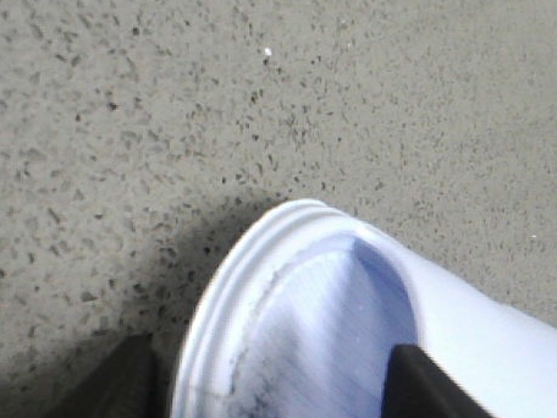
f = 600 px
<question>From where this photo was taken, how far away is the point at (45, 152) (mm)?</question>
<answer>It's roughly 123 mm from the lens.</answer>
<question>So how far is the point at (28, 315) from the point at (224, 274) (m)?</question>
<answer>roughly 0.039 m</answer>
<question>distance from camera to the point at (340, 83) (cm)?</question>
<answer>It's about 20.7 cm away.</answer>
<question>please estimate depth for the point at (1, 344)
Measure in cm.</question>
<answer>About 11.0 cm from the camera.</answer>
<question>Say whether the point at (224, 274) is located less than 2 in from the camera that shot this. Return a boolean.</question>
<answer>False</answer>
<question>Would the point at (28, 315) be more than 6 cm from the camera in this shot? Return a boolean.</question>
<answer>True</answer>
